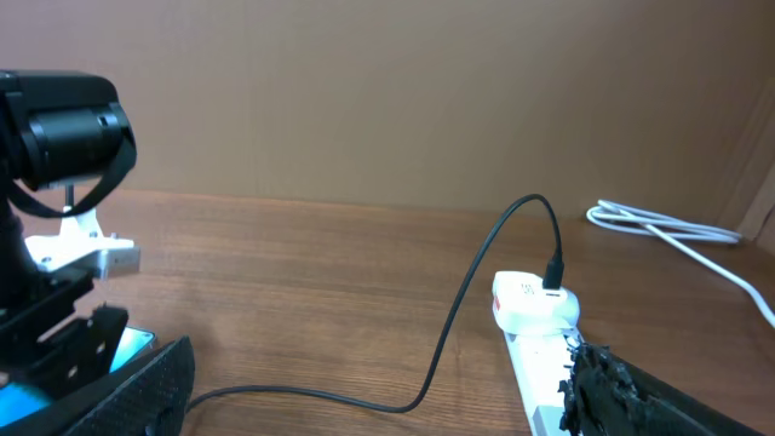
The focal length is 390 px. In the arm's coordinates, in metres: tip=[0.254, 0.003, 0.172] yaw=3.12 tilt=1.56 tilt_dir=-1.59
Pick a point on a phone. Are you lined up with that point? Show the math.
Phone: pixel (136, 340)
Where the gripper would land, going straight down: below the image
Gap right in the image ≈ -0.200 m
Gap up in the image ≈ 0.180 m
Image right, in the arm's axes = (cos(yaw), sin(yaw)) = (cos(3.12), sin(3.12)) = (-1.000, 0.022)
Image up, in the arm's axes = (-sin(yaw), cos(yaw)) = (-0.022, -1.000)
Move = gap right · image right + gap up · image up = -0.200 · (-1.000, 0.022) + 0.180 · (-0.022, -1.000) = (0.196, -0.184) m
Target = tip + move = (0.254, 0.003) + (0.196, -0.184) = (0.450, -0.181) m
Distance to move = √(0.196² + (-0.184)²) = 0.269 m
Lined up (within 0.02 m)? 0.269 ≥ 0.02, so no
